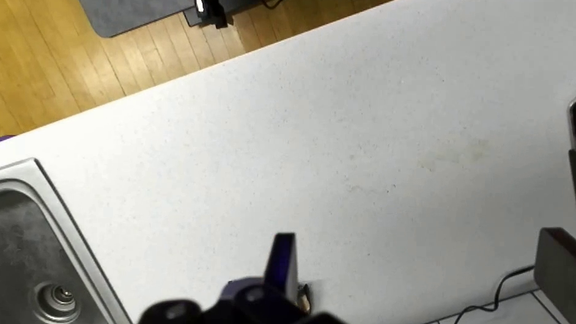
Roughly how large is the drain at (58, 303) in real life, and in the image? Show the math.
Actual span ≈ 8.8 cm
Opposite edges: (35, 303), (77, 303)
Span in the image = 77 - 35 = 42 px
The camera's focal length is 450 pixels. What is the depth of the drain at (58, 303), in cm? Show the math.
Depth = focal length * actual span / span in the image = 450 * 8.8 / 42 = 94.3 cm
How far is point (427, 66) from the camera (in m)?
0.782
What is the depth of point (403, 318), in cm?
94.6
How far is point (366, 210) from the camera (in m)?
0.864
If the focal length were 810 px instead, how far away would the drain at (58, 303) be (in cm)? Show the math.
Depth = focal length * actual span / span in the image = 810 * 8.8 / 42 = 169.7 cm
